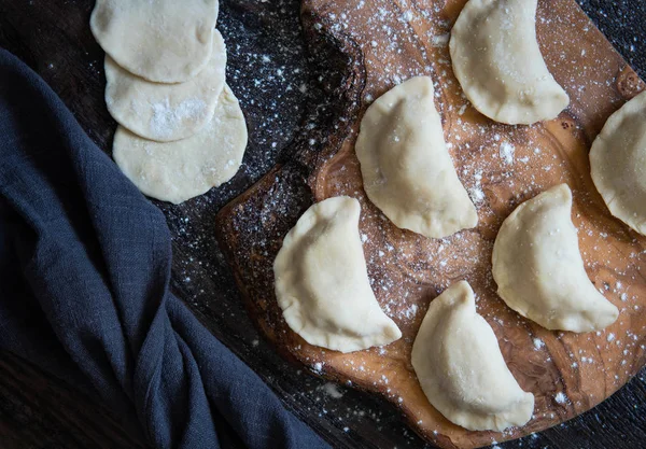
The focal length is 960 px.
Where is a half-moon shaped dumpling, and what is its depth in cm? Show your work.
Location: (412, 163)
Edges: (387, 94), (438, 236)
Size in the image = sqrt((438 - 387)**2 + (236 - 94)**2) = 151 px
Real size ~ 8.3 cm
Distance from the camera = focal length * real size / size in the image = 960 * 8.3 / 151 = 52.8 cm
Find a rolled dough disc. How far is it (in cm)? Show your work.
Location: (185, 155)
Edges: (126, 176), (246, 135)
Size in the image = sqrt((246 - 126)**2 + (176 - 135)**2) = 127 px
Real size ~ 7.0 cm
Distance from the camera = focal length * real size / size in the image = 960 * 7.0 / 127 = 52.9 cm
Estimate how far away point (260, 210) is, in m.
0.531
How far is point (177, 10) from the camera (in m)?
0.521
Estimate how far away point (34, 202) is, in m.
0.503
